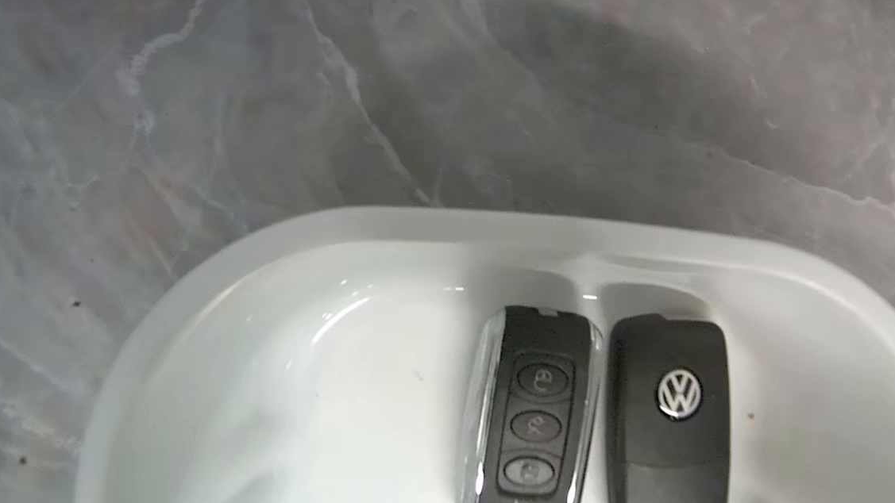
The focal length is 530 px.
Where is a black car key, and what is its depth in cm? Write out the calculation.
Pixel: (670, 391)
Edges: (607, 443), (729, 445)
Size in the image = √((729 − 607)² + (445 − 443)²) = 122 px
True size ≈ 3.3 cm
Distance = focal length × true size ÷ size in the image = 530 × 3.3 ÷ 122 = 14.3 cm
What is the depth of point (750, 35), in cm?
16.6
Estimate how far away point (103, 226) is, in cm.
15.1
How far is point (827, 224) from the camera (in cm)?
16.9
